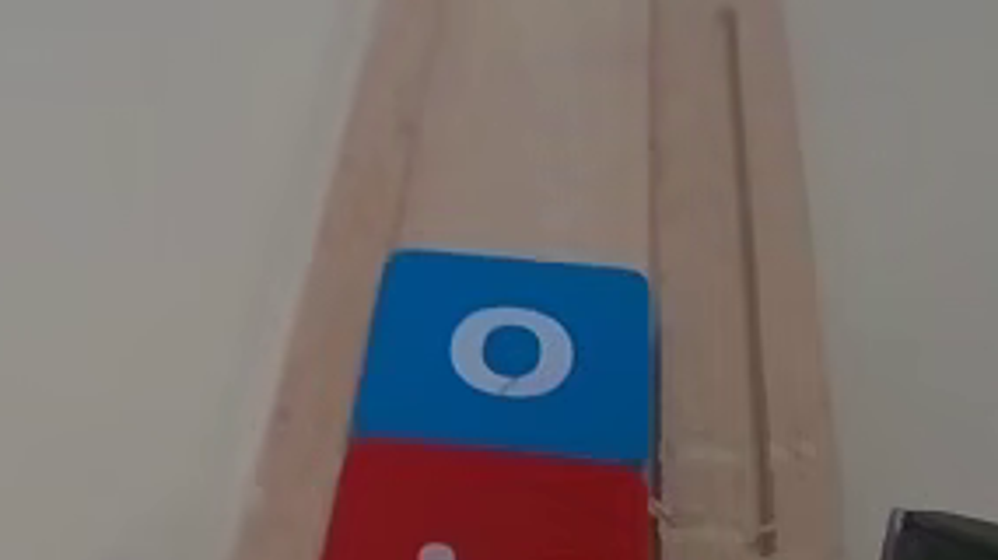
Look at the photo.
1. Take the wooden tray at (572, 82) as the reference point: in the frame, is the blue block at (495, 351) up or down from it?
down
2. Would the gripper, opening to 1.7 cm, be wide enough for the blue block at (495, 351)? Write 1 for yes and 0 for no.
0
